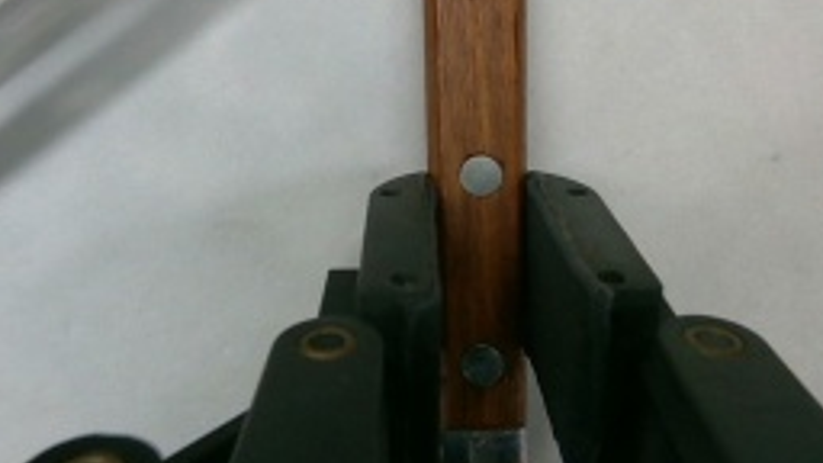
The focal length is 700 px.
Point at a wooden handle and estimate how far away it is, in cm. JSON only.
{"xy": [483, 78], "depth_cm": 9.0}
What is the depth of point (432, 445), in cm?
7.3
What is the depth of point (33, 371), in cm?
11.0
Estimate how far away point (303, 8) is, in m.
0.113
